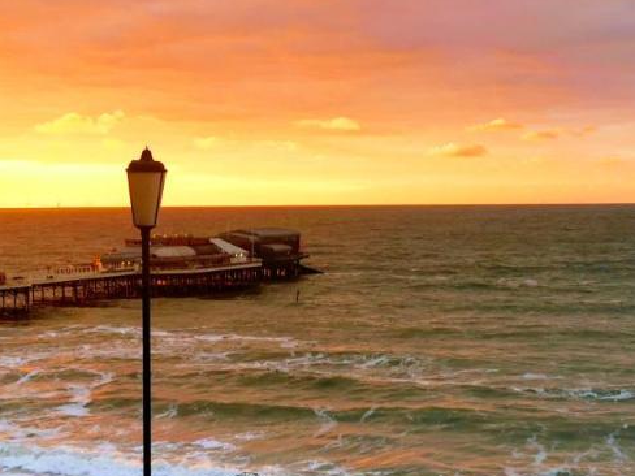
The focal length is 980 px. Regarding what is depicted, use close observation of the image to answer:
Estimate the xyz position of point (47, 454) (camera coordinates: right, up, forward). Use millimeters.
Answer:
(-10088, -8138, 38233)

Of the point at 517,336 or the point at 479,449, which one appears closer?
the point at 479,449

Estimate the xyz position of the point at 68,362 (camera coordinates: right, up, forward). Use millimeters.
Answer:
(-14782, -7389, 60404)

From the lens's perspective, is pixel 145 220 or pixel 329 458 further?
pixel 329 458

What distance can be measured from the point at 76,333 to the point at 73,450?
3610 centimetres

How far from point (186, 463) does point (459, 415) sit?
483 inches

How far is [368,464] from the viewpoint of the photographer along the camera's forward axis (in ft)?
113

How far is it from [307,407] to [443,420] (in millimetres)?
7034

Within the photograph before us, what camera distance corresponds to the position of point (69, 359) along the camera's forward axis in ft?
202

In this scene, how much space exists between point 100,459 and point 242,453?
17.2 feet

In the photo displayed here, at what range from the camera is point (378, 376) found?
52.5 metres

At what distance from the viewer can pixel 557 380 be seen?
49.6 m

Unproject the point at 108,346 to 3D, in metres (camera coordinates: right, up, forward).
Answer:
(-13.77, -7.18, 66.93)

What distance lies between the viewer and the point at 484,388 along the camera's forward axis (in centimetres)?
4805

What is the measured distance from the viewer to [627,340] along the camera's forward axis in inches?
2466

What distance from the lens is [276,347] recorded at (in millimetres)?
63740

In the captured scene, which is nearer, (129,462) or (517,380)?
(129,462)

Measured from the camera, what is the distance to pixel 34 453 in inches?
1516

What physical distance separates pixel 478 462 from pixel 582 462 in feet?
11.9

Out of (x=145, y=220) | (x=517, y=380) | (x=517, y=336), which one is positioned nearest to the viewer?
(x=145, y=220)

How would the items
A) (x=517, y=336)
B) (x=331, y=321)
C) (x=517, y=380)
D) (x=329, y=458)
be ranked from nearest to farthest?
(x=329, y=458)
(x=517, y=380)
(x=517, y=336)
(x=331, y=321)

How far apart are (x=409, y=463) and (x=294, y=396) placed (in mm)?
14067

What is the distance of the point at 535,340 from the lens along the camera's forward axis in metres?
63.9
